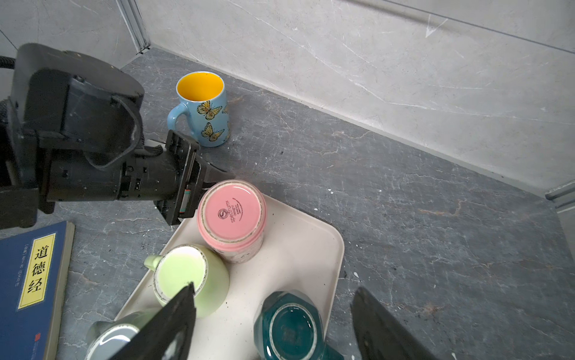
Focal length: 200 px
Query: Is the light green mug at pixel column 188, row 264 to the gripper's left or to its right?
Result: Left
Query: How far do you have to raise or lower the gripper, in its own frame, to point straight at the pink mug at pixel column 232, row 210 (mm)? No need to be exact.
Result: 53 mm down
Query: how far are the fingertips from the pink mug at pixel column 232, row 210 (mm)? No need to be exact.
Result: 162 mm
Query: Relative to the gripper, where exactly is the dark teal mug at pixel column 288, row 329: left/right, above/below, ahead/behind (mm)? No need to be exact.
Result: 11 mm right, then 122 mm down, then 53 mm forward
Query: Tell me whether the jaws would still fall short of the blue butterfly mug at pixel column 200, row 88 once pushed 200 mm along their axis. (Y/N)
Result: Y
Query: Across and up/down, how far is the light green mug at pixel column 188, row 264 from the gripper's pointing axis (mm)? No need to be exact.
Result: 99 mm left, then 90 mm down
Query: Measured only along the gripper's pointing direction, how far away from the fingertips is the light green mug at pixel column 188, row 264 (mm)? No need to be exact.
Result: 98 mm
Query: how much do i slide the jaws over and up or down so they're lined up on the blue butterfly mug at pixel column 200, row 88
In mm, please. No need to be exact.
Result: 154 mm left, then 62 mm up
